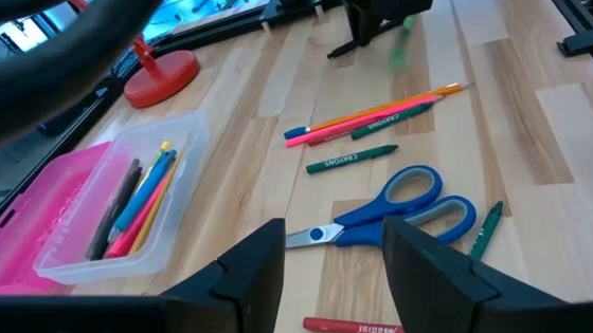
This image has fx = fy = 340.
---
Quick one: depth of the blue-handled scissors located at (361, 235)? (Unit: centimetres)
That's 25.6 centimeters.
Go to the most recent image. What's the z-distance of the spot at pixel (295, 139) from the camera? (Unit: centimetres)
Roughly 37.5 centimeters from the viewpoint.
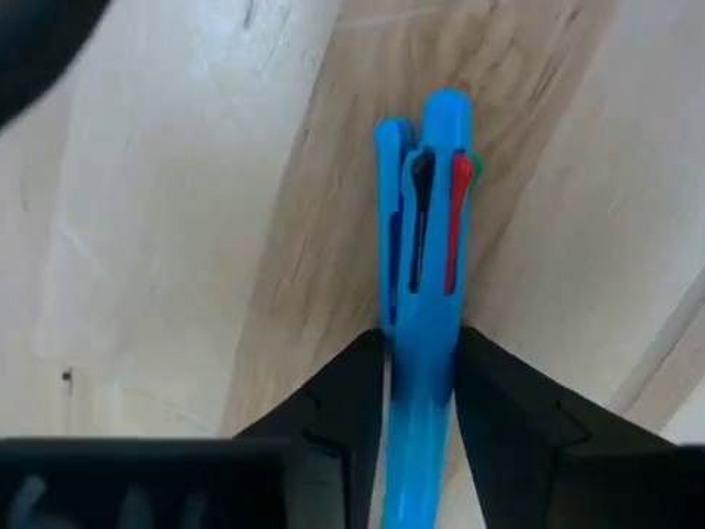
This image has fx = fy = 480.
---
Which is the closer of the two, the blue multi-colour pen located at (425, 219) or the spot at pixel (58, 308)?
The blue multi-colour pen located at (425, 219) is closer.
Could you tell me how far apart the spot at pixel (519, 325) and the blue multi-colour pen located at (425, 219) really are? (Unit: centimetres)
Looks like 3.3 centimeters.
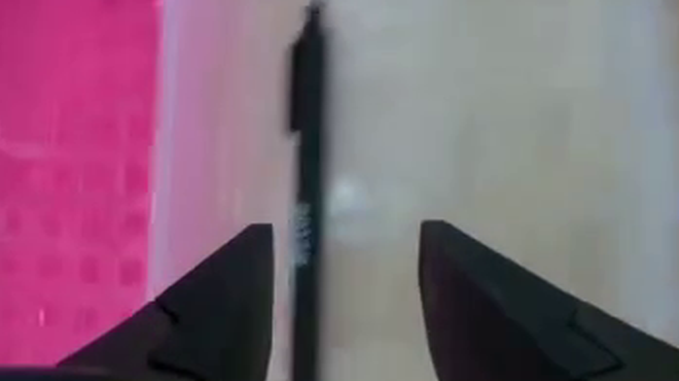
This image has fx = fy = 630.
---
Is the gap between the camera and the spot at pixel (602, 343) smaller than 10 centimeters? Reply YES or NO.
YES
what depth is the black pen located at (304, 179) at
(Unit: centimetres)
Roughly 19.8 centimeters from the viewpoint.
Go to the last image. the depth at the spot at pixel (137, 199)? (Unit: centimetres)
Estimated at 21.7 centimeters.
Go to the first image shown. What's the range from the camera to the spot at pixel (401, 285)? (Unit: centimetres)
The camera is 8.8 centimeters from the spot at pixel (401, 285).
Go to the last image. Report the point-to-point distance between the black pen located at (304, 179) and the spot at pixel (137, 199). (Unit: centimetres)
Around 6.3 centimeters.
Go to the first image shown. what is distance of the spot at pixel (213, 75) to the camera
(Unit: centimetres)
It's 59.6 centimeters away.
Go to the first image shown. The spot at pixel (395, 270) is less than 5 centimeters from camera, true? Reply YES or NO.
NO
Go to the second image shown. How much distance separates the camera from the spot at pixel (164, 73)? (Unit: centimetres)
8.8 centimeters or so.
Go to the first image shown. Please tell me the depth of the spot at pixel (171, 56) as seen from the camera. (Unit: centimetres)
67.0 centimeters or so.
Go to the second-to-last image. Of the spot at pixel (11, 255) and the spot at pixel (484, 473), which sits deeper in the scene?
The spot at pixel (11, 255), it's more distant.
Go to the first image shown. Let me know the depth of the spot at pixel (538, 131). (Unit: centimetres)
Estimated at 27.4 centimeters.
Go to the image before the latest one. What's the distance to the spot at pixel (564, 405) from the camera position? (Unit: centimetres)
About 6.7 centimeters from the camera.
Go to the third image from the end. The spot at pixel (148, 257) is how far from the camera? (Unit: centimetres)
Maybe 30.1 centimeters.
